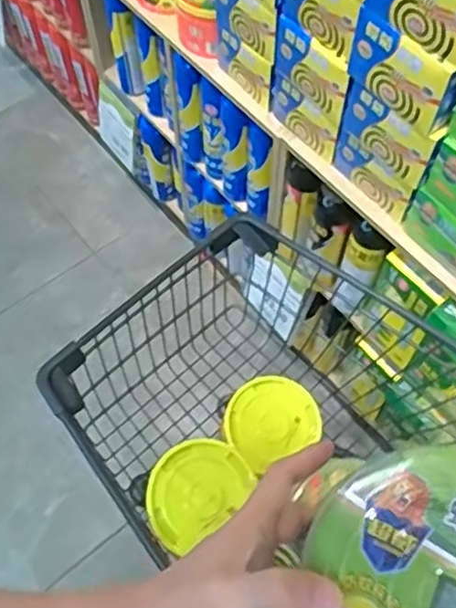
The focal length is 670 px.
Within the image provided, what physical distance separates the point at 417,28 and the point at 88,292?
1.343 m

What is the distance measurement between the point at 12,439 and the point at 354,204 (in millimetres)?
1111

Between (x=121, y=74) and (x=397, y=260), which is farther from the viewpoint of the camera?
(x=121, y=74)

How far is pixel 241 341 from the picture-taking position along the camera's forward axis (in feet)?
3.855

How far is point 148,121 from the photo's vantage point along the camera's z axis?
60.70 inches

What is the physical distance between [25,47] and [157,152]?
0.749 meters

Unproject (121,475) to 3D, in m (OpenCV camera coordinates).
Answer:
(-0.171, 0.272, 1.102)

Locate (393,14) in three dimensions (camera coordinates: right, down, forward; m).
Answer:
(0.176, -0.308, 0.684)

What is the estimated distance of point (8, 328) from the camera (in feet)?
5.969

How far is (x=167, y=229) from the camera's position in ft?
6.253

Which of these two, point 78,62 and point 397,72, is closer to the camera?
point 397,72

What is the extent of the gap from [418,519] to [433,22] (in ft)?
1.684

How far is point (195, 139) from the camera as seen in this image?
1.354 metres

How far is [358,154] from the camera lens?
3.063 ft

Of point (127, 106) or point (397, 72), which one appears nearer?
point (397, 72)

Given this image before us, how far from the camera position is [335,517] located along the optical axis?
1.089 feet

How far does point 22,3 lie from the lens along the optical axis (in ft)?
5.868

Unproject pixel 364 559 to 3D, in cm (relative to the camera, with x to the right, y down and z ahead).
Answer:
(6.3, 11.8, 32.6)

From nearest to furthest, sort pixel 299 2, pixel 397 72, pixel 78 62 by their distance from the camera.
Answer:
pixel 397 72 → pixel 299 2 → pixel 78 62

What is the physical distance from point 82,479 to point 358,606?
1371 mm

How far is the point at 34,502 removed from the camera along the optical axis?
1607 millimetres

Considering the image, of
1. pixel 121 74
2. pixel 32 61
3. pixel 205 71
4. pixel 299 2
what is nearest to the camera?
pixel 299 2

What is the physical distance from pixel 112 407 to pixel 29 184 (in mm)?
1181
